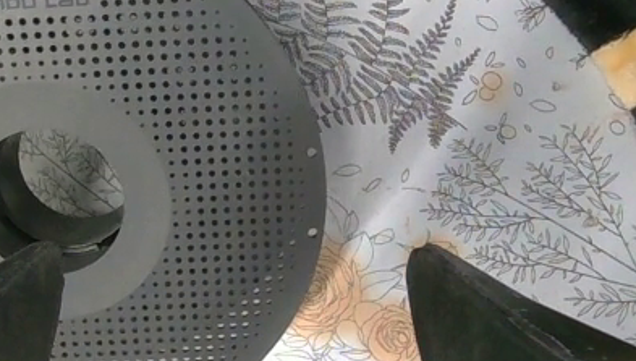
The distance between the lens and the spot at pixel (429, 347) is 14 cm.
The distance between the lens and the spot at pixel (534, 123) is 32 cm.
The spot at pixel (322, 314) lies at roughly 33 cm from the camera.
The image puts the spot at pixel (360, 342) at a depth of 32 cm.
